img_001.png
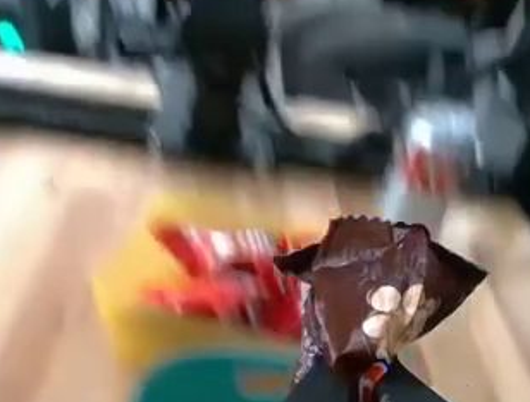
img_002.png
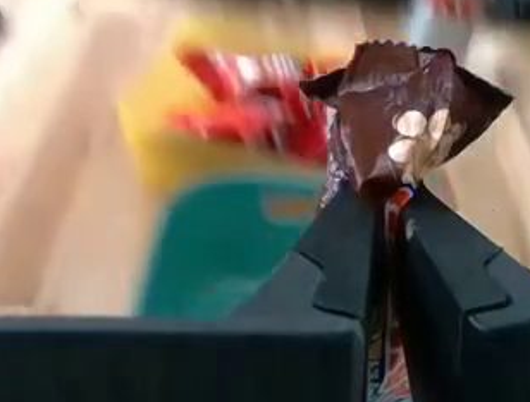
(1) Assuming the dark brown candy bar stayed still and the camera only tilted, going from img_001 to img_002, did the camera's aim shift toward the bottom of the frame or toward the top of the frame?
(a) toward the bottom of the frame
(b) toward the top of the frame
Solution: a
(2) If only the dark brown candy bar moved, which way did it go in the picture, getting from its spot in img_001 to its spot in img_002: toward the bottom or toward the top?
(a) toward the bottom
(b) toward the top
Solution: b
